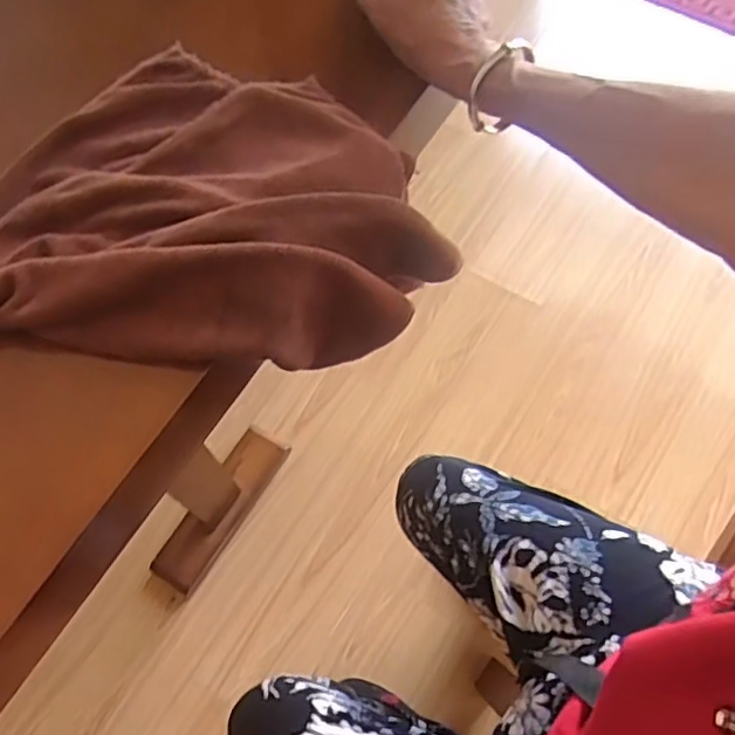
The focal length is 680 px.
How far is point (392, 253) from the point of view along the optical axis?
1.523ft

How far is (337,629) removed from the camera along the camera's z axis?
0.988 m

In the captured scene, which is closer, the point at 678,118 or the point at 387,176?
the point at 678,118

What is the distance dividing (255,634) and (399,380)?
18.39 inches

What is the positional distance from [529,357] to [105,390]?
911 millimetres

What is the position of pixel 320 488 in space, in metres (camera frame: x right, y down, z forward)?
(-0.076, 0.195, 1.078)

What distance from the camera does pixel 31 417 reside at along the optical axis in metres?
0.408

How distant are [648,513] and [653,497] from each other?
0.084ft

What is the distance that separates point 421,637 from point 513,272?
644 mm

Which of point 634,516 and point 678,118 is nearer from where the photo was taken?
point 678,118

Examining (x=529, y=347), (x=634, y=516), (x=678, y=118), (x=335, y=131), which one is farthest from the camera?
(x=529, y=347)

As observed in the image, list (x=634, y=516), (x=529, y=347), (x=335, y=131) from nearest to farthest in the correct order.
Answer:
(x=335, y=131) < (x=634, y=516) < (x=529, y=347)

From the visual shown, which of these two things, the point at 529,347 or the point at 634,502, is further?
the point at 529,347

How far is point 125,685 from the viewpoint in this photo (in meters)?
0.968

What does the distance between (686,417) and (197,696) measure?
2.917 feet

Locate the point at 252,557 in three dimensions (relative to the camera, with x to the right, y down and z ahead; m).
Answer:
(-0.176, 0.291, 1.014)

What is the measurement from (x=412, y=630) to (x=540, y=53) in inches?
55.06

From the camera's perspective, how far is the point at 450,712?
919 mm

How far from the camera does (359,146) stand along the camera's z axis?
1.428 ft

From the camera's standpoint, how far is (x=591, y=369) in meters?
1.189

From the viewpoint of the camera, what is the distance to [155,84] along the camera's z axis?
0.469 m

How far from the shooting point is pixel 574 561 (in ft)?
1.768

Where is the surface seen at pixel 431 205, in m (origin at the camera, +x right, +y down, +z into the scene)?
(0.122, -0.311, 1.331)
